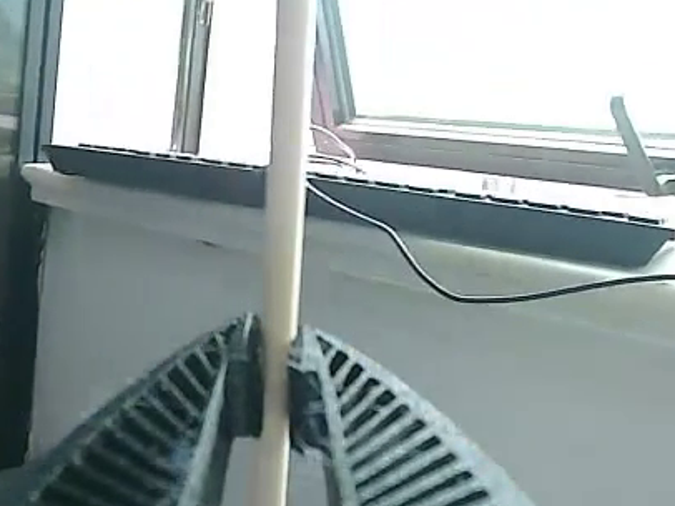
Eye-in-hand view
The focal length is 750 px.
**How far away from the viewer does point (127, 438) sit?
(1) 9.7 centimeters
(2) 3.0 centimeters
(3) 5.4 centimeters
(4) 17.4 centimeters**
1

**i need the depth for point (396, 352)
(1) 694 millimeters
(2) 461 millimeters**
2

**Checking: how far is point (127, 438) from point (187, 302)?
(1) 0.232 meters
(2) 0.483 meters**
2

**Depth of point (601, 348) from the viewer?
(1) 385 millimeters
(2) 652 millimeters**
1

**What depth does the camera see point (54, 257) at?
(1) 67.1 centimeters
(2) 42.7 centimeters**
1

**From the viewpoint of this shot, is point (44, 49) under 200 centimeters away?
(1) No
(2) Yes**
2

